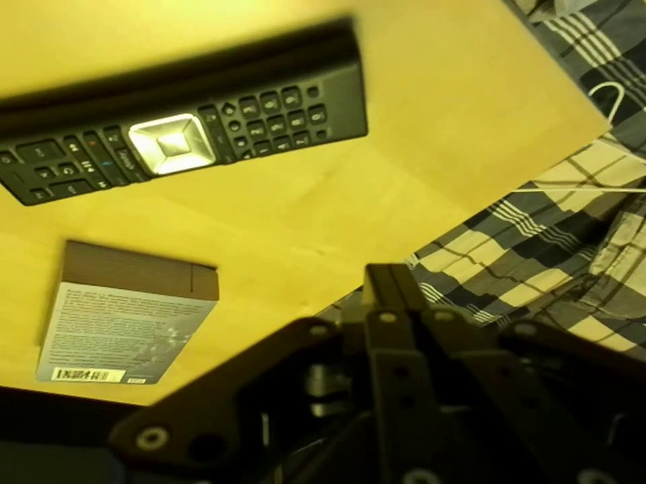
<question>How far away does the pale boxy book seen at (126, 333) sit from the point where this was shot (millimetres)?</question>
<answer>roughly 362 millimetres</answer>
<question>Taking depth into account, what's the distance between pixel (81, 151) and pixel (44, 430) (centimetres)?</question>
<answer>roughly 215.3 centimetres</answer>
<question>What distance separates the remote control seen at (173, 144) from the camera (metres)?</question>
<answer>roughly 0.229 metres</answer>
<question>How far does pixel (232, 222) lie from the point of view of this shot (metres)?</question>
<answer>roughly 0.324 metres</answer>
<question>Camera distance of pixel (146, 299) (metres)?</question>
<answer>roughly 0.329 metres</answer>
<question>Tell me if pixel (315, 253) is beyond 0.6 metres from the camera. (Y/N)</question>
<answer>N</answer>
